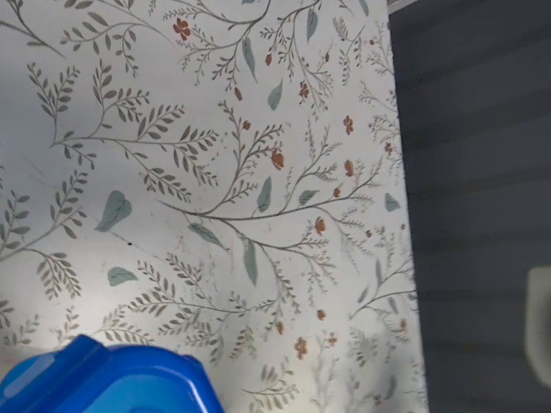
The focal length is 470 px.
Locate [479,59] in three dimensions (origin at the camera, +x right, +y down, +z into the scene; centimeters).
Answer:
(19.5, -13.7, 62.1)

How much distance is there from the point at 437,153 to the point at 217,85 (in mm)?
341

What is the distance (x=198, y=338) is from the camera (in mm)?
329

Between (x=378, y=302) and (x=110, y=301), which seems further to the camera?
(x=378, y=302)

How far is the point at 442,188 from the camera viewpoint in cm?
63.6

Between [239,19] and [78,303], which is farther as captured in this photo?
[239,19]

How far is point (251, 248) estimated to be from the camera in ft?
1.266

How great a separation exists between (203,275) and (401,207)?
0.984 feet

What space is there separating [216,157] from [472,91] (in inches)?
14.01

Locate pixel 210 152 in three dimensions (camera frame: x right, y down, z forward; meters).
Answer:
(-0.049, -0.037, 0.364)

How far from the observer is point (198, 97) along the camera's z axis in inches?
14.25

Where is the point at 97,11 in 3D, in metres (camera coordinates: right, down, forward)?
(-0.112, -0.117, 0.300)

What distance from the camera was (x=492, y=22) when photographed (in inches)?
24.22

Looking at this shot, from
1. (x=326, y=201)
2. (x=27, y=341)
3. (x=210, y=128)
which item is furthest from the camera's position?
(x=326, y=201)

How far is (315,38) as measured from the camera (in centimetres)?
49.1

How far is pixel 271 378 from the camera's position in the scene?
1.261ft

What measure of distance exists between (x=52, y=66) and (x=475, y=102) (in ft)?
1.580

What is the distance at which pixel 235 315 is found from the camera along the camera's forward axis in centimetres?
36.2

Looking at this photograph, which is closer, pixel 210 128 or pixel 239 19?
pixel 210 128

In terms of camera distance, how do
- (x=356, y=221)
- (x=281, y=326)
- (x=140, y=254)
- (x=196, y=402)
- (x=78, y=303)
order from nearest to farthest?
(x=196, y=402) < (x=78, y=303) < (x=140, y=254) < (x=281, y=326) < (x=356, y=221)

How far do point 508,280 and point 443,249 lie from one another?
0.220 ft

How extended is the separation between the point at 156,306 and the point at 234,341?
0.079m

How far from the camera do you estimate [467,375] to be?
0.617 m
